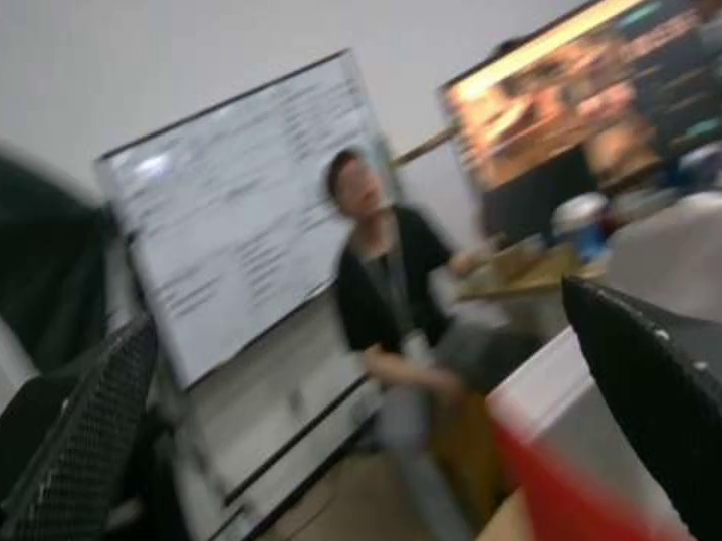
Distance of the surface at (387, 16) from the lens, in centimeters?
The range from the camera to the surface at (387, 16) is 314.0cm.

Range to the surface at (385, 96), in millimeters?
Looking through the camera, the surface at (385, 96) is about 3069mm away.

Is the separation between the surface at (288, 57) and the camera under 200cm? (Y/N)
N.

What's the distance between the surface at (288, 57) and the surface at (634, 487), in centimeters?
Taking depth into account, the surface at (288, 57) and the surface at (634, 487) are 269.0cm apart.

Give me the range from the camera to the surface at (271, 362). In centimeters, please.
In camera coordinates, the surface at (271, 362) has a depth of 268.0cm.

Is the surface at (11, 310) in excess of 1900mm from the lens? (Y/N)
N.

